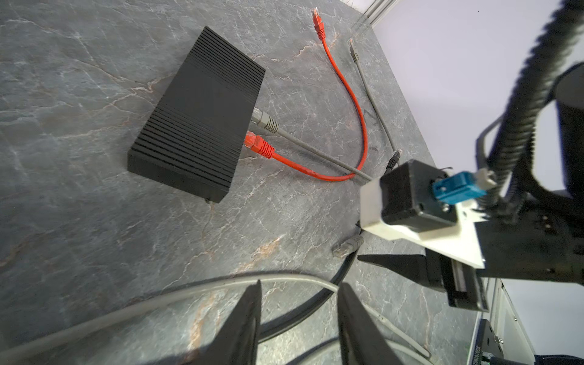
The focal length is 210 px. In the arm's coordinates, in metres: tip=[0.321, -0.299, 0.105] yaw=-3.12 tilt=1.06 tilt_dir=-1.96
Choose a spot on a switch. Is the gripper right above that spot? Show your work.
Switch: at (202, 116)
Spot straight below the gripper: (227, 295)
Offset right in the picture: about -0.047 m
Offset up in the picture: about 0.118 m
Picture right, in the arm's axes = (cos(yaw), sin(yaw)) = (cos(-3.12), sin(-3.12)) = (-1.000, -0.022)
Picture up, in the arm's axes = (-sin(yaw), cos(yaw)) = (0.022, -1.000)
Move = offset right * picture right + offset up * picture up = -0.047 * (-1.000, -0.022) + 0.118 * (0.022, -1.000) = (0.050, -0.117) m
New position = tip + move = (0.321, -0.299) + (0.050, -0.117) = (0.371, -0.416) m
Distance to move = sqrt(0.050^2 + (-0.117)^2) = 0.127 m
Lined up (within 0.02 m)? 0.127 >= 0.02, so no
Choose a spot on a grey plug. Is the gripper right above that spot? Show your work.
Grey plug: at (265, 122)
Spot straight below the gripper: (227, 295)
Offset right in the picture: about 0.011 m
Offset up in the picture: about 0.148 m
Picture right, in the arm's axes = (cos(yaw), sin(yaw)) = (cos(-3.12), sin(-3.12)) = (-1.000, -0.022)
Picture up, in the arm's axes = (-sin(yaw), cos(yaw)) = (0.022, -1.000)
Move = offset right * picture right + offset up * picture up = 0.011 * (-1.000, -0.022) + 0.148 * (0.022, -1.000) = (-0.008, -0.148) m
New position = tip + move = (0.321, -0.299) + (-0.008, -0.148) = (0.313, -0.447) m
Distance to move = sqrt((-0.008)^2 + (-0.148)^2) = 0.148 m
Lined up (within 0.02 m)? 0.148 >= 0.02, so no
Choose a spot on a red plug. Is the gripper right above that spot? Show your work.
Red plug: at (258, 147)
Spot straight below the gripper: (227, 295)
Offset right in the picture: about 0.007 m
Offset up in the picture: about 0.118 m
Picture right, in the arm's axes = (cos(yaw), sin(yaw)) = (cos(-3.12), sin(-3.12)) = (-1.000, -0.022)
Picture up, in the arm's axes = (-sin(yaw), cos(yaw)) = (0.022, -1.000)
Move = offset right * picture right + offset up * picture up = 0.007 * (-1.000, -0.022) + 0.118 * (0.022, -1.000) = (-0.004, -0.118) m
New position = tip + move = (0.321, -0.299) + (-0.004, -0.118) = (0.317, -0.417) m
Distance to move = sqrt((-0.004)^2 + (-0.118)^2) = 0.118 m
Lined up (within 0.02 m)? 0.118 >= 0.02, so no
